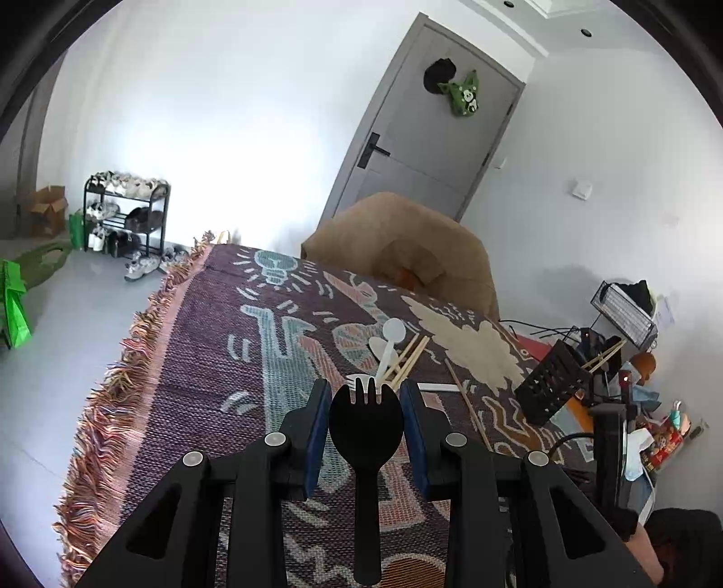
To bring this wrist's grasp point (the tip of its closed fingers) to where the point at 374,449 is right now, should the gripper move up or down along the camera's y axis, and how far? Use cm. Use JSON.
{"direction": "down", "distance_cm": 1.8}

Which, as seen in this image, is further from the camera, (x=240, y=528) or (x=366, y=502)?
(x=366, y=502)

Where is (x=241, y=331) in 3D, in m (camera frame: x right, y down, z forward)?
(-0.139, 0.019, 0.293)

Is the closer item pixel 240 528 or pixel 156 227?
pixel 240 528

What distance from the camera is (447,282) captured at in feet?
2.520

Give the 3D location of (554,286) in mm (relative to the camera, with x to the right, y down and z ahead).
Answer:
(841, -124, 1018)

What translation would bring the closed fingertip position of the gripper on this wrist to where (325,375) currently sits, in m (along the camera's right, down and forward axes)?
(-0.041, 0.031, 0.164)

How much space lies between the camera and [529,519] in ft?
0.149

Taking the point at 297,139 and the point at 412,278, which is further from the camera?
the point at 297,139

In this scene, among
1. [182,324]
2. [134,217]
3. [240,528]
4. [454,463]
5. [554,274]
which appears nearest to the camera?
[240,528]

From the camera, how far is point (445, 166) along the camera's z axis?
5.144 feet

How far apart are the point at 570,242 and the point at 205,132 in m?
1.996

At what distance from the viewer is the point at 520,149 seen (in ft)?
4.214

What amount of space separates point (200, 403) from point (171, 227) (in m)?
1.807

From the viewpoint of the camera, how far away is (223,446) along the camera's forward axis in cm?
18.1

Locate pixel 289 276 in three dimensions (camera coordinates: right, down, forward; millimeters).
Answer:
(-121, -62, 439)

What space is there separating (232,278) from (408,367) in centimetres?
27.2

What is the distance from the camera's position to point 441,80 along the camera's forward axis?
3.850 feet

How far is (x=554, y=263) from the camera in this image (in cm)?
103.3

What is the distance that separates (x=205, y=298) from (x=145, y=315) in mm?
86

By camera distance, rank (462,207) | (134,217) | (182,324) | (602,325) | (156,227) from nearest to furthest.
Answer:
(182,324), (602,325), (134,217), (156,227), (462,207)

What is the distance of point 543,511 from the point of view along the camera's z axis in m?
0.043

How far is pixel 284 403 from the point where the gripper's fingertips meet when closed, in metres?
0.142

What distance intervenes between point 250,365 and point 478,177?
6.286 ft

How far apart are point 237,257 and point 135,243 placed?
1538 millimetres

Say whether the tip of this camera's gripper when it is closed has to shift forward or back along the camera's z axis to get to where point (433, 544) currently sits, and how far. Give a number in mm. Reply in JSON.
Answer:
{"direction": "forward", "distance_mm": 38}

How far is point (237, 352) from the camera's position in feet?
0.871
